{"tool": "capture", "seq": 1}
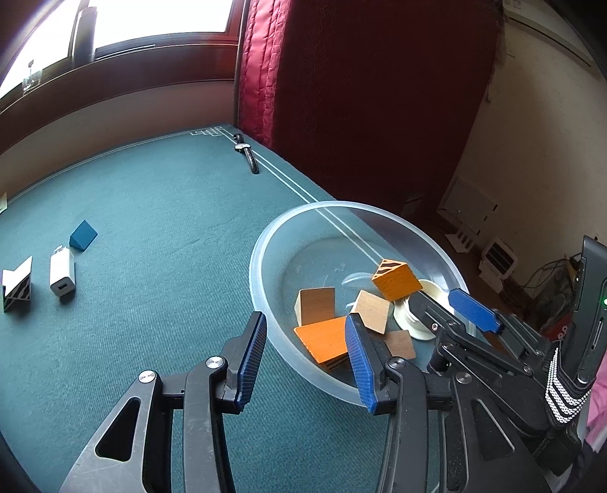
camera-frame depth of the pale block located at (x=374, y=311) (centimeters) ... 18.7
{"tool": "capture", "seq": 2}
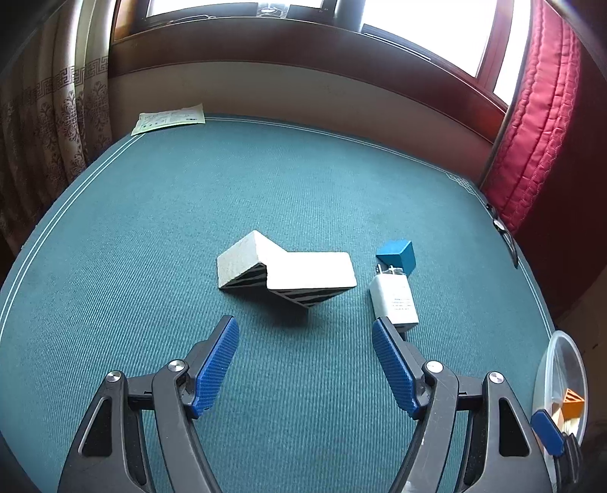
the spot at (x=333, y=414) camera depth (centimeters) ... 12.1
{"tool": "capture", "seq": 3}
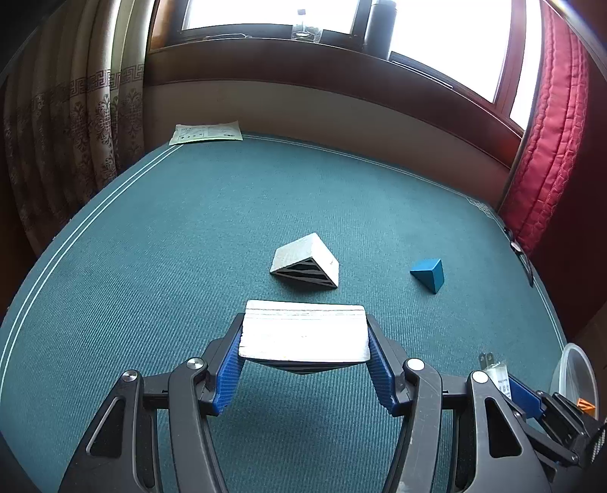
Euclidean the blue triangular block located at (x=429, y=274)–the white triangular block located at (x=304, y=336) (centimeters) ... 16.9
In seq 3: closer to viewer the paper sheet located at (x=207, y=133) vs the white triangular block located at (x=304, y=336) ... white triangular block
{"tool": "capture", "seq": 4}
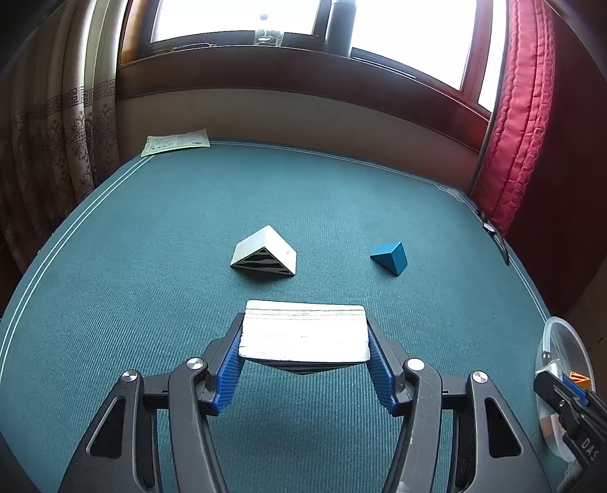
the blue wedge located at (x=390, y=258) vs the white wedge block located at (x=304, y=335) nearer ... white wedge block
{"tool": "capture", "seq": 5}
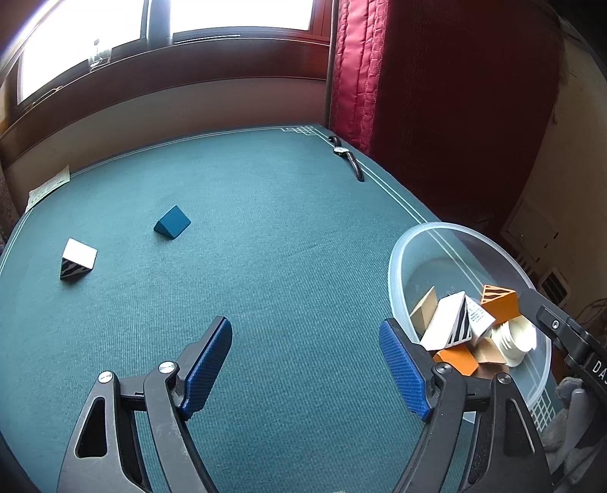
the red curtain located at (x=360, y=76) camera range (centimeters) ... 35.4
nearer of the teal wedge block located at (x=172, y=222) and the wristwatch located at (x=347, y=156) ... teal wedge block
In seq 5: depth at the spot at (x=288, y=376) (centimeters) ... 15.2
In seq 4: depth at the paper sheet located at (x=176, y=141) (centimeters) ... 39.5
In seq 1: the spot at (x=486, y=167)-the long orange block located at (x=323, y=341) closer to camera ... long orange block located at (x=323, y=341)
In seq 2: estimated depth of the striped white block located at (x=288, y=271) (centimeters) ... 15.1
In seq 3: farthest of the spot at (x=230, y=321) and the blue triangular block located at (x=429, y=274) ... blue triangular block located at (x=429, y=274)
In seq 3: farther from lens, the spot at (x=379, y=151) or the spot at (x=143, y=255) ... spot at (x=379, y=151)
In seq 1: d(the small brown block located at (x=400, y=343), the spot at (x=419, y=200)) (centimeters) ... 124.9
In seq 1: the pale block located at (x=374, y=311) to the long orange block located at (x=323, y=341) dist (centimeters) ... 6.3
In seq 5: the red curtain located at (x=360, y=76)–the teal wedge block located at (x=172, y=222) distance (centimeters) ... 43.3
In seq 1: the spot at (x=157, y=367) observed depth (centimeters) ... 13.5
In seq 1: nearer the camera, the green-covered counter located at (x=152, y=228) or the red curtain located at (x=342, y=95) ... green-covered counter
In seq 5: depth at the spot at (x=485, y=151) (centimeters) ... 57.1
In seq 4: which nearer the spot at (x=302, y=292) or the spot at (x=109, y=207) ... spot at (x=302, y=292)
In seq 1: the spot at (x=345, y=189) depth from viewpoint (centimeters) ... 66.7
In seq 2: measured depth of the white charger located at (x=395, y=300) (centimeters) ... 16.1
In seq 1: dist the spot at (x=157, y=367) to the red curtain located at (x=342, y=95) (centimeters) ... 56.2
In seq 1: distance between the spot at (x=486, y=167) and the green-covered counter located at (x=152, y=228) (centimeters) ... 202.3
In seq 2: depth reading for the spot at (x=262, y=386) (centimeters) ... 12.5
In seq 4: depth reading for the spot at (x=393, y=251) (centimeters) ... 22.6
